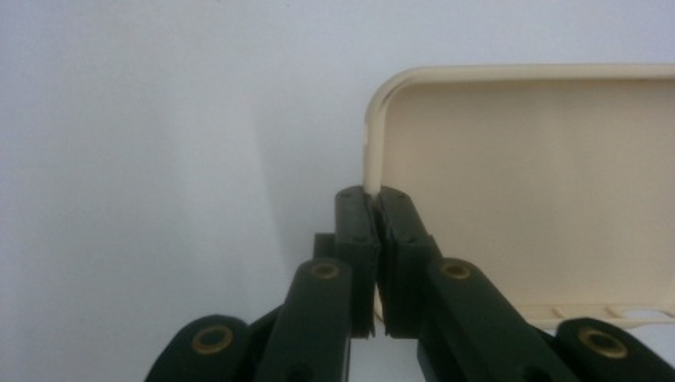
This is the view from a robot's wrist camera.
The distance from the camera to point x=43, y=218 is 14 cm.
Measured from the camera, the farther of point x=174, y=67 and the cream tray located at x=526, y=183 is point x=174, y=67.
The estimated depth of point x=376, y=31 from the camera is 20 cm.
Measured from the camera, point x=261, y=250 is 16 cm away.
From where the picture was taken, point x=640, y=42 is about 24 cm away.
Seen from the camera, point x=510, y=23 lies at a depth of 22 cm.
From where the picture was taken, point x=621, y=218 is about 12 cm away.
